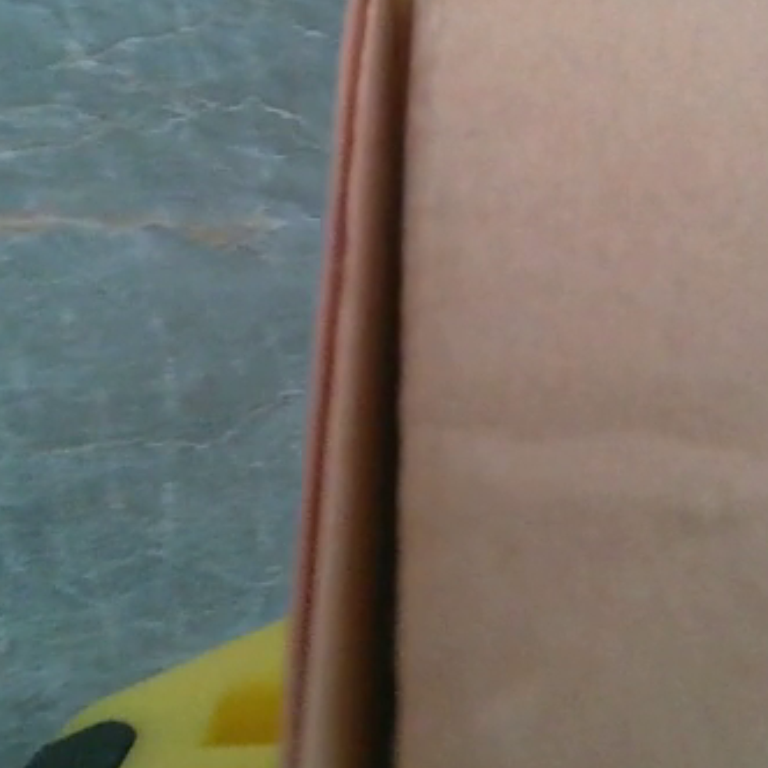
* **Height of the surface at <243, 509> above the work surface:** 0 mm
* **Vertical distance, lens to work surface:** 180 mm
